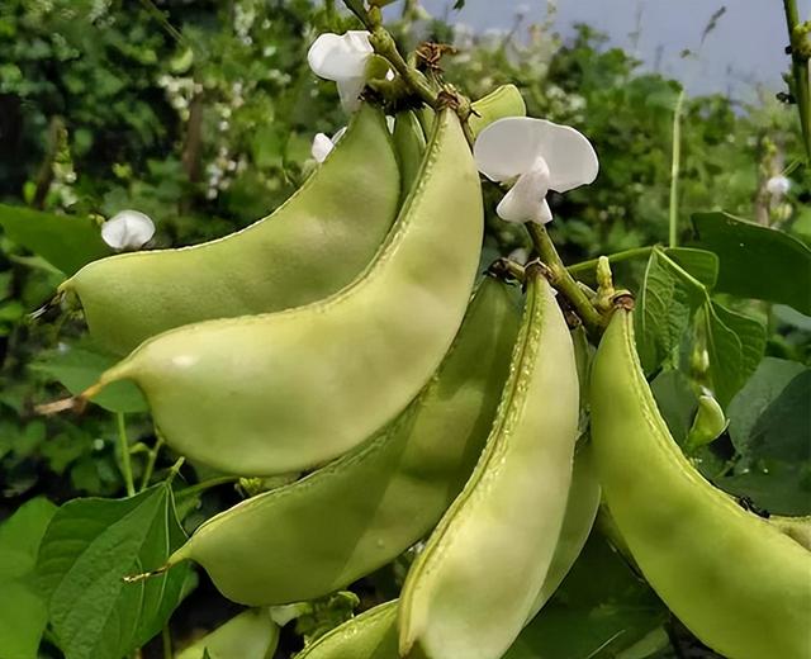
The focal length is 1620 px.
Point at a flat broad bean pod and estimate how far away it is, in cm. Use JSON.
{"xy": [325, 342], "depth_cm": 22.5}
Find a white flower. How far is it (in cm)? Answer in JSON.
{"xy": [534, 164], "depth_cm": 24.9}
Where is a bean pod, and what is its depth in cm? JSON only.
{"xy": [256, 250], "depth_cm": 25.1}
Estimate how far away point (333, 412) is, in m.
0.222
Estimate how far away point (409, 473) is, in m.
0.242
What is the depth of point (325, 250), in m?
0.251
